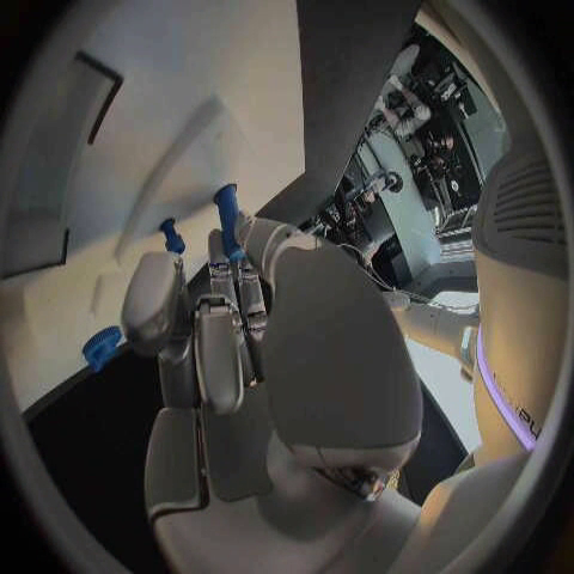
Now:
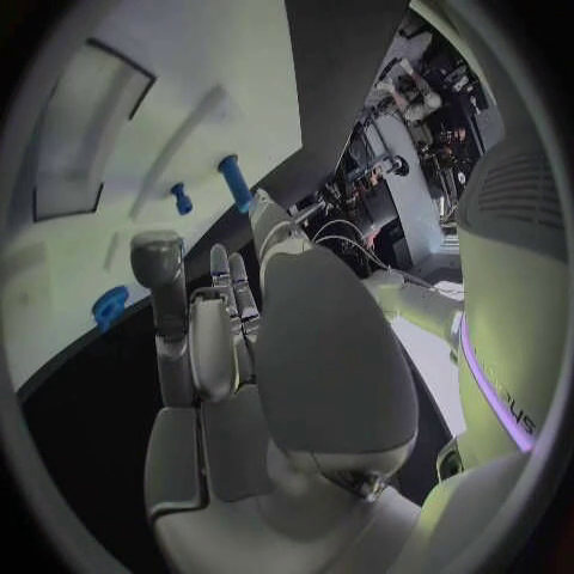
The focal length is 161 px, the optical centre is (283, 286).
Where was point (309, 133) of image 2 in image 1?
[311, 155]
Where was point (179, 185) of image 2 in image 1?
[169, 221]
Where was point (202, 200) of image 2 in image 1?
[196, 238]
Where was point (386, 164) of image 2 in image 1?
[381, 181]
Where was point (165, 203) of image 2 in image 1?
[154, 242]
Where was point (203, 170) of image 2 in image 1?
[197, 202]
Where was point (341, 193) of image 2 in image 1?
[340, 214]
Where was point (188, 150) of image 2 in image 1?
[177, 178]
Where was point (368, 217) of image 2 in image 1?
[367, 235]
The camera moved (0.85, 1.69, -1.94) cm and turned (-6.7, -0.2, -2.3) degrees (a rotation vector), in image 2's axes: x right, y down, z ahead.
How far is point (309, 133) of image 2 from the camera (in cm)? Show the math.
Same point in image 1: (311, 155)
Lens distortion: too large to triangulate
Estimated depth ≈ 18.6 cm
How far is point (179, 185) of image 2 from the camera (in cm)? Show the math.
Same point in image 1: (169, 221)
Lens distortion: too large to triangulate
Estimated depth ≈ 10.9 cm
